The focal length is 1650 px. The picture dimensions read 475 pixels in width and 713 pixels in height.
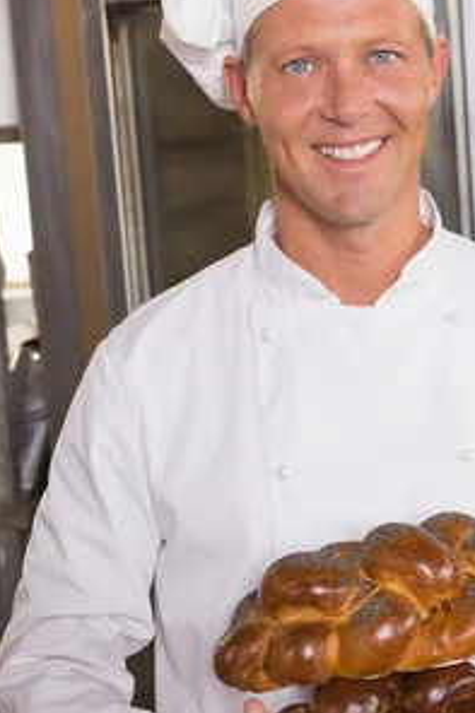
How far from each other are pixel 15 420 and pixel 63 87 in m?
0.49

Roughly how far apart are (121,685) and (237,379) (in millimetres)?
279

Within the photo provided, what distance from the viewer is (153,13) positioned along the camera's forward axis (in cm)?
212

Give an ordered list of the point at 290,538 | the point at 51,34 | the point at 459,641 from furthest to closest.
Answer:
the point at 51,34 > the point at 290,538 > the point at 459,641

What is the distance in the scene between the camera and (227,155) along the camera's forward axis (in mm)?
2180

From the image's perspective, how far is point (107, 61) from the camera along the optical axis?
211 cm

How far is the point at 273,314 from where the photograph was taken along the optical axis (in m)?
1.43

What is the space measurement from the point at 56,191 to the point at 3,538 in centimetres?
48

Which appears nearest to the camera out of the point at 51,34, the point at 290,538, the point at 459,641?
the point at 459,641

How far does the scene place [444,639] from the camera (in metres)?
1.10

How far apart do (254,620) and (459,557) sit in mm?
150

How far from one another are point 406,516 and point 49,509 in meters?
0.31

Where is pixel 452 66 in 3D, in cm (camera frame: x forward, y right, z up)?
(206, 27, 36)

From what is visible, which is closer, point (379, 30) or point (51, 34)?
point (379, 30)

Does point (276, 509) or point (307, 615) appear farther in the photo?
point (276, 509)

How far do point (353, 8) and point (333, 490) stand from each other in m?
0.40

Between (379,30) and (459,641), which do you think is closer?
(459,641)

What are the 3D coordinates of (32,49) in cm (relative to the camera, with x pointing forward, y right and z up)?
(214, -26, 39)

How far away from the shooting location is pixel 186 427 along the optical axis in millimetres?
1430

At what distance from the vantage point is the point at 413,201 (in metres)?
1.41

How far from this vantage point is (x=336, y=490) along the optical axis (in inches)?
54.0

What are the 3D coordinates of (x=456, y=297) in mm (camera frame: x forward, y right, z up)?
(1429, 190, 51)

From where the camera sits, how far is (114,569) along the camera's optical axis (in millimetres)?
1407
